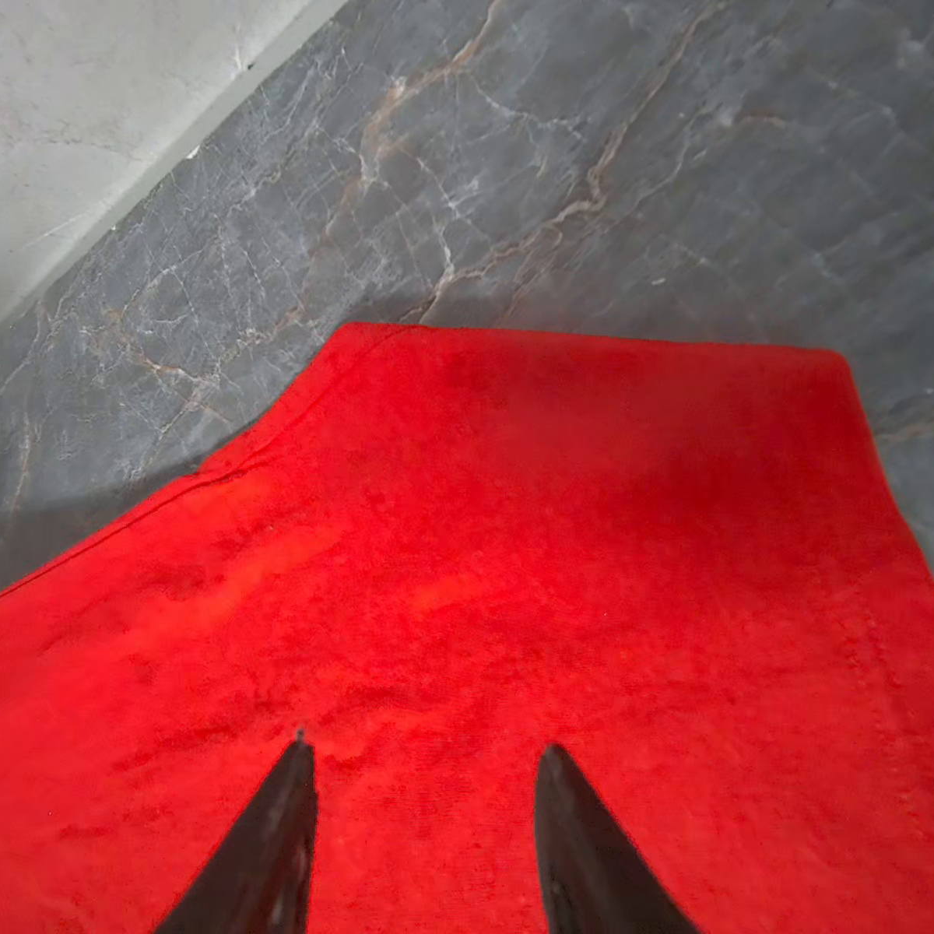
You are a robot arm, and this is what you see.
To grab the red cloth @ (513, 542), do I steer left or right?
right
The red cloth @ (513, 542) — how far ahead of the fingertips along the approach axis? Report lengths in centimeters.
7.1 centimeters
